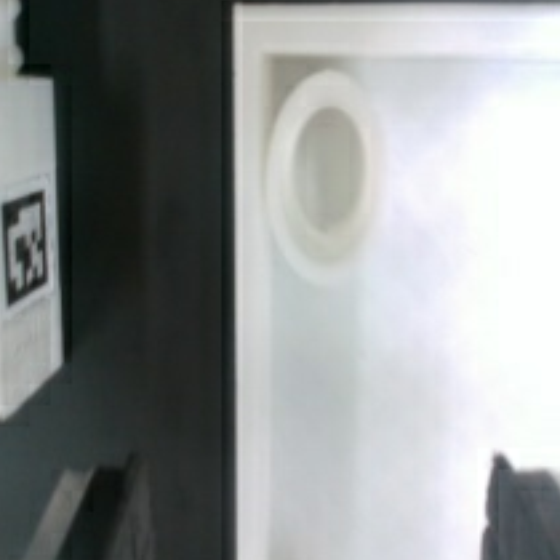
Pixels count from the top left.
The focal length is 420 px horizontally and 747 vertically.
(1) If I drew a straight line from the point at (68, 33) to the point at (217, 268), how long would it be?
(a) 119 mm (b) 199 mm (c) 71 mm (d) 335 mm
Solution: c
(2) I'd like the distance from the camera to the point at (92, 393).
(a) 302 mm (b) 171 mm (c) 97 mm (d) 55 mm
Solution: b
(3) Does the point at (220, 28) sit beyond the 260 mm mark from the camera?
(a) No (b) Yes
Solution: a
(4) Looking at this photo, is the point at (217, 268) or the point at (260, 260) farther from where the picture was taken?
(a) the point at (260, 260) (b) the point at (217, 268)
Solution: b
